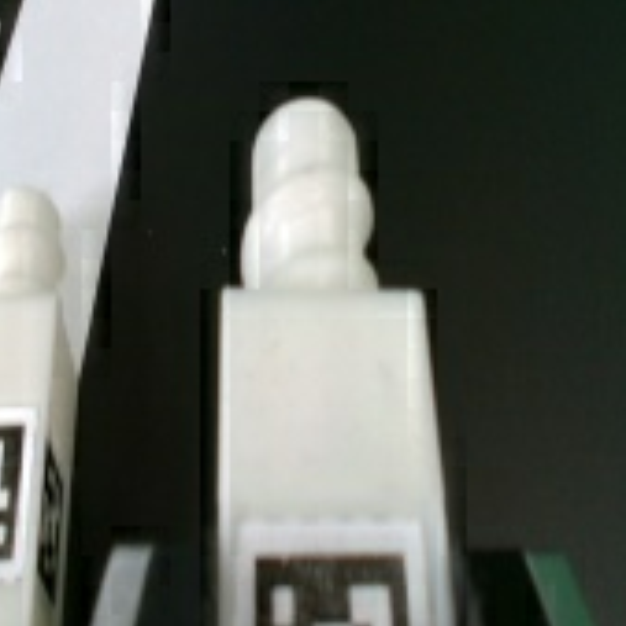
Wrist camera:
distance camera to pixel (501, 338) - 21.3 cm.
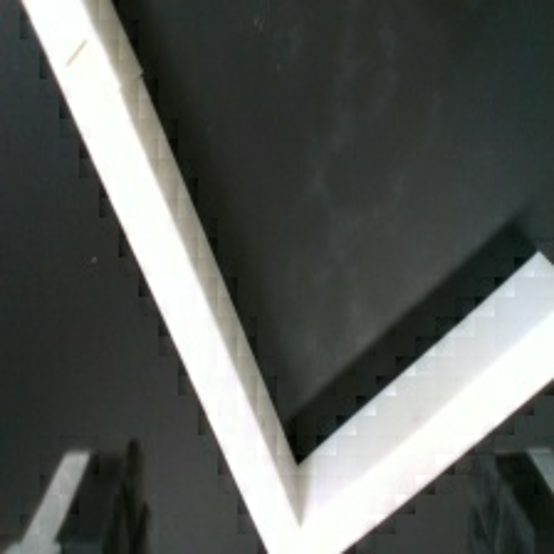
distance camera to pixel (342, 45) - 18.7 cm.
